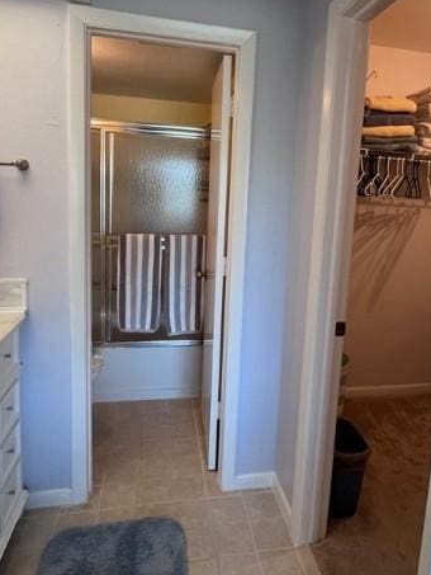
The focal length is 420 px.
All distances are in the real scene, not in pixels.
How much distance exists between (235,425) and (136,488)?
22.4 inches

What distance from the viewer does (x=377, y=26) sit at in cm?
216

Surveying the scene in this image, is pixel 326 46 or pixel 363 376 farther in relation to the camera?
pixel 363 376

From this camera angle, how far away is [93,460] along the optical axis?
237cm

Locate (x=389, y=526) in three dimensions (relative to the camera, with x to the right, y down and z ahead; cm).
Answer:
(79, 106, 192)

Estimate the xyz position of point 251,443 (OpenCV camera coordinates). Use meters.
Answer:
(0.19, 0.76, 2.13)

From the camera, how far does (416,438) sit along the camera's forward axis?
2.58 metres

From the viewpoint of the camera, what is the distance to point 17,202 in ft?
5.82

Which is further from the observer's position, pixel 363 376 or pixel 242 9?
pixel 363 376

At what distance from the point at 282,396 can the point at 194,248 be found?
1338 mm

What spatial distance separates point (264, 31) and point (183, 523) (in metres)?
2.16

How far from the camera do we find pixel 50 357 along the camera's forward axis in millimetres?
1928

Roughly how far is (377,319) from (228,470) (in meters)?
1.52

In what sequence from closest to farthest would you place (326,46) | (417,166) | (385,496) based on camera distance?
(326,46)
(385,496)
(417,166)

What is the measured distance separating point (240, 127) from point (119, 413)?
2006 millimetres

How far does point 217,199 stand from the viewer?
2.07m

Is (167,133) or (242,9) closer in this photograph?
(242,9)

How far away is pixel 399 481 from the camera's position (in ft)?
7.22

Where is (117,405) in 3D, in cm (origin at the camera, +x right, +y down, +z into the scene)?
(-64, 78, 298)

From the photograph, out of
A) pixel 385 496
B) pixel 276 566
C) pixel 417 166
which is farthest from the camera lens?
pixel 417 166

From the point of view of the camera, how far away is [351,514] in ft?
6.49

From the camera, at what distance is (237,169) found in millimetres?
1789

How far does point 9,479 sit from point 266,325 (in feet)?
4.01
